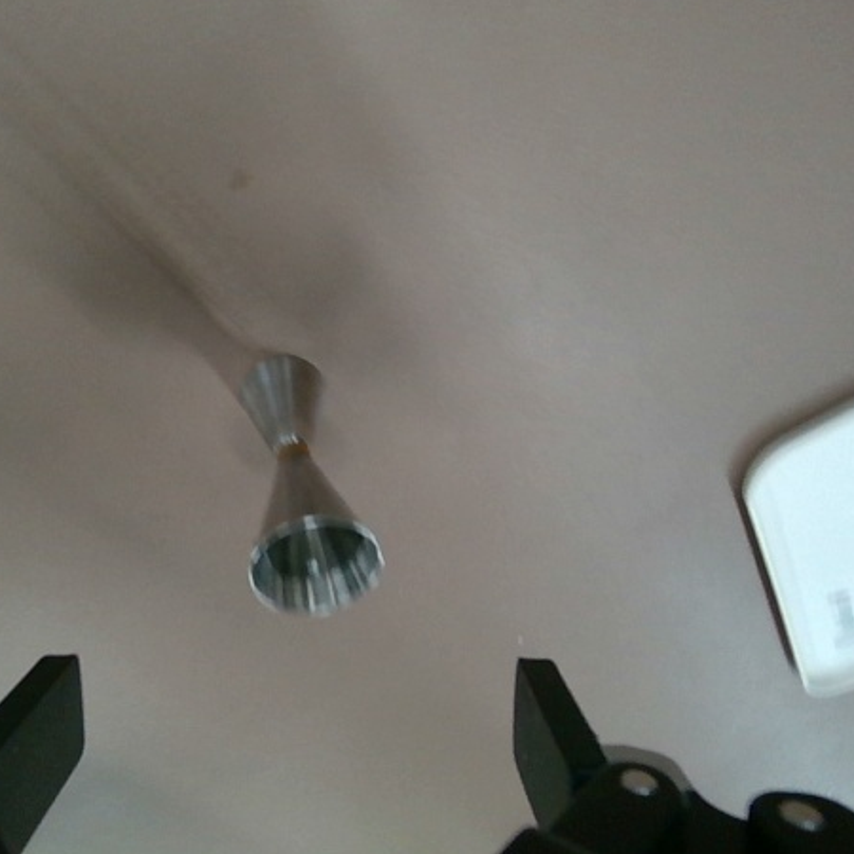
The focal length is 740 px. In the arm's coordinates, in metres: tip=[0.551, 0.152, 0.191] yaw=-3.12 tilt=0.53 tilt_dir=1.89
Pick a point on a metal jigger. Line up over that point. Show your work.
Metal jigger: pixel (314, 558)
Spot straight below the gripper: (241, 320)
Gap right in the picture ≈ 0.015 m
Gap up in the picture ≈ -0.052 m
Picture right, in the arm's axes = (cos(yaw), sin(yaw)) = (cos(-3.12), sin(-3.12)) = (-1.000, -0.022)
Picture up, in the arm's axes = (-sin(yaw), cos(yaw)) = (0.022, -1.000)
Move = gap right · picture right + gap up · picture up = 0.015 · (-1.000, -0.022) + (-0.052) · (0.022, -1.000) = (-0.016, 0.052) m
New position = tip + move = (0.551, 0.152) + (-0.016, 0.052) = (0.535, 0.204) m
Distance to move = √((-0.016)² + 0.052²) = 0.054 m
Already lined up (within 0.02 m)? 0.054 ≥ 0.02, so no
